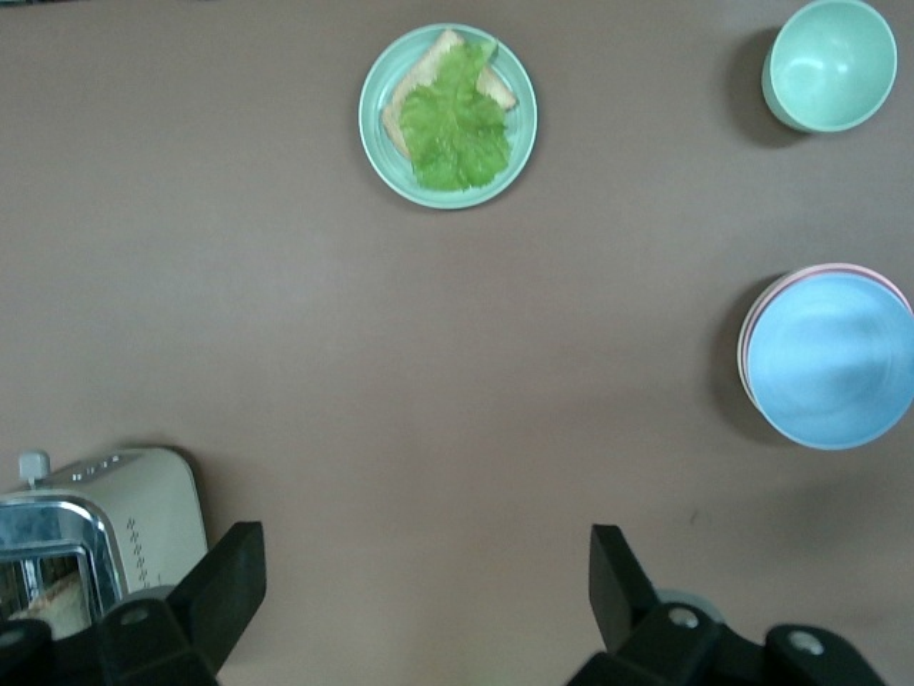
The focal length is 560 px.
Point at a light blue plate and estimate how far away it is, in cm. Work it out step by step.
Position in the image: (830, 363)
Edges: (830, 273), (830, 449)
Size in pixels = 449 − 273 = 176 px
Physical size ≈ 20.4 cm
Distance from the camera = focal length × physical size ÷ size in pixels = 560 × 20.4 ÷ 176 = 64.9 cm
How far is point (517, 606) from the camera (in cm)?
69.7
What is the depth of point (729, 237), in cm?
65.4
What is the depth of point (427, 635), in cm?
70.1
